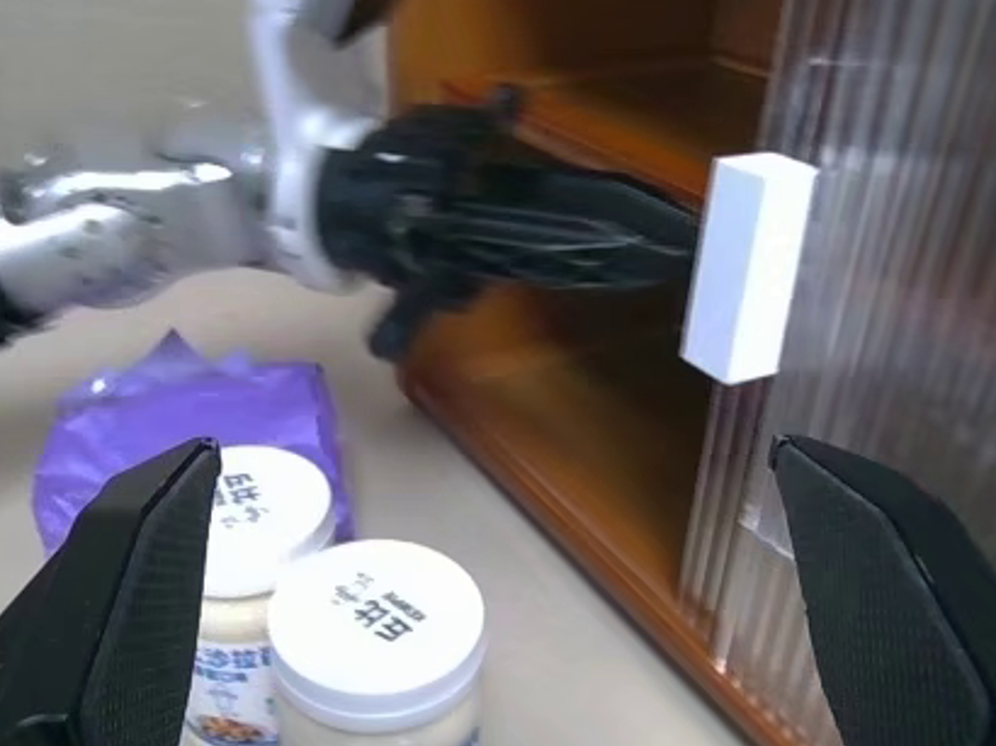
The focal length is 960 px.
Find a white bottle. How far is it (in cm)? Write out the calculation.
Position in the image: (375, 620)
Edges: (280, 711), (477, 711)
Size in pixels = 477 − 280 = 197 px
Actual size ≈ 4.8 cm
Distance from the camera = focal length × actual size / size in pixels = 960 × 4.8 / 197 = 23.4 cm
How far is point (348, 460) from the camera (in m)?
0.46
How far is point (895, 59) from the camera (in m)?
0.21
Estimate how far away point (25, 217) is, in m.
0.33
